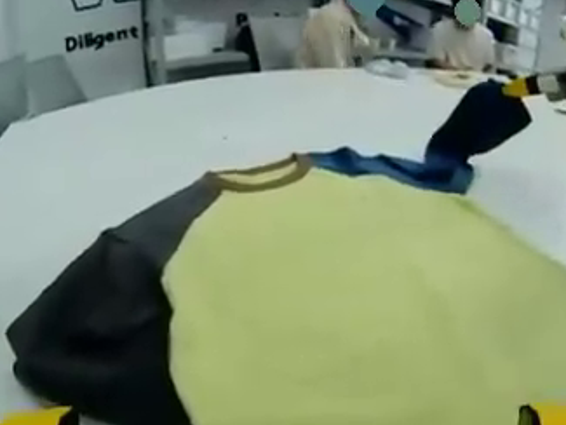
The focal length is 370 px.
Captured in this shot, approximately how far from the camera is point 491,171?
0.492 metres

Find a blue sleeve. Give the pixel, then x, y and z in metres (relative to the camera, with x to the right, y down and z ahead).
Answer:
(432, 155), at (0.212, -0.084, 0.494)

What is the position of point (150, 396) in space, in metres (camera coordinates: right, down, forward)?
(-0.078, 0.103, 0.184)

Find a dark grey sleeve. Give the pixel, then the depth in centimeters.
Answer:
(101, 337), 21.6 centimeters

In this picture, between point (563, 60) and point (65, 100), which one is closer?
point (65, 100)

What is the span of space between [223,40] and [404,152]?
224.9 centimetres

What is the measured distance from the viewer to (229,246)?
321mm

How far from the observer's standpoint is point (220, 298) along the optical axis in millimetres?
262

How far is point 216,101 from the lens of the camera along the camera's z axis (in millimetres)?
798

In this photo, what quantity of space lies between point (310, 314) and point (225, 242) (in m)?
0.111

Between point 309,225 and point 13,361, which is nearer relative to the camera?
point 13,361

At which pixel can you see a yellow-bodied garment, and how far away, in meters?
[345, 354], 0.219 meters

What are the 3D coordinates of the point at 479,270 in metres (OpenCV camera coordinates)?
(0.173, 0.048, 0.290)

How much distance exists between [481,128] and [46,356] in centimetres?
54.4

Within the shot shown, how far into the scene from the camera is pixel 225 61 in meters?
2.229

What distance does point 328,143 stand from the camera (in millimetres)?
552

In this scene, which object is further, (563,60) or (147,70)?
(563,60)

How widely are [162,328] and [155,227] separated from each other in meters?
0.139

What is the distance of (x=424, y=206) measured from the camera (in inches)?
15.25

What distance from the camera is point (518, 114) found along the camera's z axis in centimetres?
42.7
